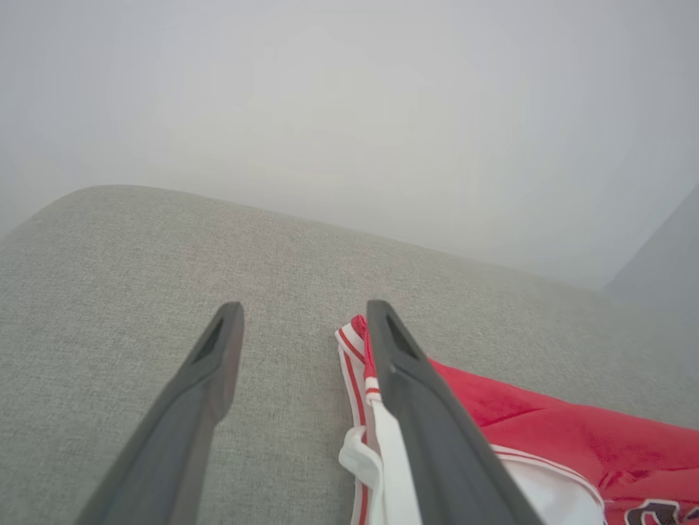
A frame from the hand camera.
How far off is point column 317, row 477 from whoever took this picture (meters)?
Approximately 0.202 meters.

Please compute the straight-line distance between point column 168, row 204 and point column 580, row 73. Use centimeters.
Approximately 57.2 centimeters.

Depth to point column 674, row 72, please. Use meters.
Approximately 0.525 meters.

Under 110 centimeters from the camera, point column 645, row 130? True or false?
True.

